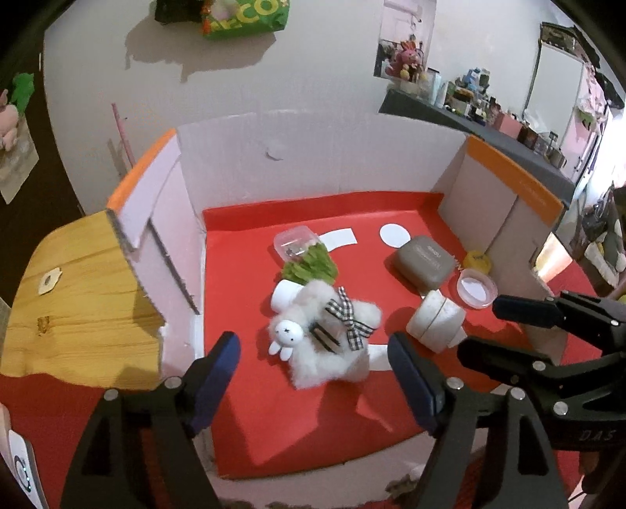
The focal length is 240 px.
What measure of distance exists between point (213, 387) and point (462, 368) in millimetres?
161

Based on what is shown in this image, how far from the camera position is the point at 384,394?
0.429 ft

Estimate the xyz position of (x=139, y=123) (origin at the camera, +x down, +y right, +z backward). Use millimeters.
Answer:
(-716, -844, -765)

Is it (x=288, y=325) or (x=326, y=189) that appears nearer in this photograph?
(x=288, y=325)

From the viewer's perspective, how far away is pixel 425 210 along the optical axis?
0.252 m

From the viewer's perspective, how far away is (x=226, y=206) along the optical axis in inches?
7.66

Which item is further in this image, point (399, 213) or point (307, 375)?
point (399, 213)

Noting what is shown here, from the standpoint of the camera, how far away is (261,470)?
9.6 cm

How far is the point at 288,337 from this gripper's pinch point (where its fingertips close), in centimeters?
1.5

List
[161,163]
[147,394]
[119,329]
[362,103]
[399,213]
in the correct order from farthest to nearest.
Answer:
[362,103], [399,213], [119,329], [161,163], [147,394]

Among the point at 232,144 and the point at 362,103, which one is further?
the point at 362,103

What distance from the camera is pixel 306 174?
7.69 inches

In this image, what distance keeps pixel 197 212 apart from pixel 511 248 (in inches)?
11.41

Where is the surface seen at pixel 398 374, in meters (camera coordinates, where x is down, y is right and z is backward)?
(0.045, 0.038, -0.094)

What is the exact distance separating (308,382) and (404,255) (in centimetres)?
12.6

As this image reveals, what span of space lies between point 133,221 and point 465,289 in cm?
23.6

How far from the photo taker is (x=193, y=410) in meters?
0.061

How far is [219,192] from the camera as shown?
0.599 feet

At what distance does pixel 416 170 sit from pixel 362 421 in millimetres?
226

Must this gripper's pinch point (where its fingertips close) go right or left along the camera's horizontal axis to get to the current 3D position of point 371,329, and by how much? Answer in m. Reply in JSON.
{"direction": "right", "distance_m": 0.032}

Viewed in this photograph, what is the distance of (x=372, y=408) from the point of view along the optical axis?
0.125 m

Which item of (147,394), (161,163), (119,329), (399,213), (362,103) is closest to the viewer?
(147,394)

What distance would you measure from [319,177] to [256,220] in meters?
0.069

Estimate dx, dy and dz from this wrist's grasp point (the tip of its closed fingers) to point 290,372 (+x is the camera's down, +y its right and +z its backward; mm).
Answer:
(27, -14, -8)

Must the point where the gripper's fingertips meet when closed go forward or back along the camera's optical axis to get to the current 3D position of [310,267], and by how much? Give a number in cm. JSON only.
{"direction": "forward", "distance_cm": 3.4}

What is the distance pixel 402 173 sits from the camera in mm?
214

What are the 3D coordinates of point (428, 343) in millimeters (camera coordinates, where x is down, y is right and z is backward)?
(47, 75, -140)
